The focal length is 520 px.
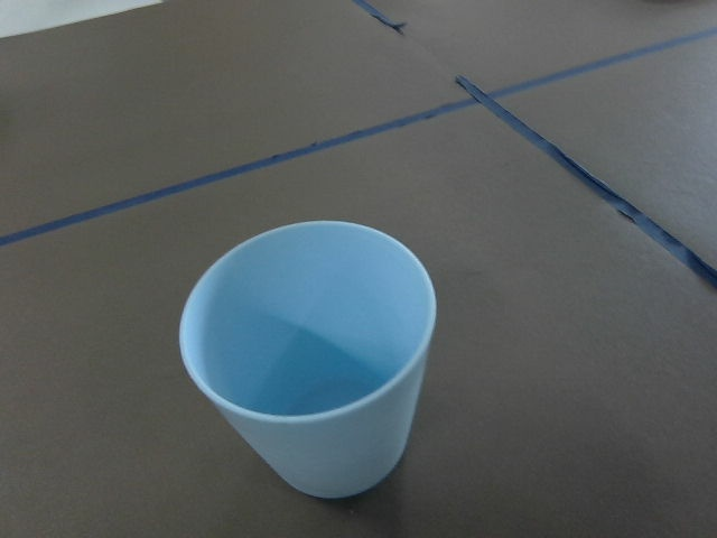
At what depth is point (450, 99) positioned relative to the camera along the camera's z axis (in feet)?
1.320

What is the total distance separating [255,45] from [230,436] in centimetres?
41.8

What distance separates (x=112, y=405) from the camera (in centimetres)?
23.5

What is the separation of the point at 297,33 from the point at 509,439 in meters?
0.460

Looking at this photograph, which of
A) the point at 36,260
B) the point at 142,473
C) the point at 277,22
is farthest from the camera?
the point at 277,22

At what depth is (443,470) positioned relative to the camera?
20.0 cm

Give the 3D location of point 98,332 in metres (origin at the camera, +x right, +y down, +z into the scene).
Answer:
(-0.134, 0.031, 0.267)

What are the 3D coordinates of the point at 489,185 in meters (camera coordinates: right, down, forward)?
(0.080, -0.053, 0.322)

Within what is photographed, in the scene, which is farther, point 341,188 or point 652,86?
point 652,86

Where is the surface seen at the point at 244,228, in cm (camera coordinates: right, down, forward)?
(-6.9, -2.7, 31.5)

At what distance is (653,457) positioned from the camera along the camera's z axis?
0.641 feet

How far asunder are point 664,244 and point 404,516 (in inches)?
7.71

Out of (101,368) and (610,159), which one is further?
(610,159)

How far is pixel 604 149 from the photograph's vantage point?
33.7 cm

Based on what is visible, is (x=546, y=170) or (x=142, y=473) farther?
(x=546, y=170)

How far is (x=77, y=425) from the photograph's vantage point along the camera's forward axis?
9.02 inches

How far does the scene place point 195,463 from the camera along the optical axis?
211mm

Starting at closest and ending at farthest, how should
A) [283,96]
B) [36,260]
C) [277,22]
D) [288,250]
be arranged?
1. [288,250]
2. [36,260]
3. [283,96]
4. [277,22]

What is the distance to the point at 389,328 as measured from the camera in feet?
0.634

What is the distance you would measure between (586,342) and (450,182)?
136 mm

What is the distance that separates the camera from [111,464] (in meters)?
0.214

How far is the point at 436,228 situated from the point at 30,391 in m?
0.221

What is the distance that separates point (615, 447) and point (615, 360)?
0.042 meters
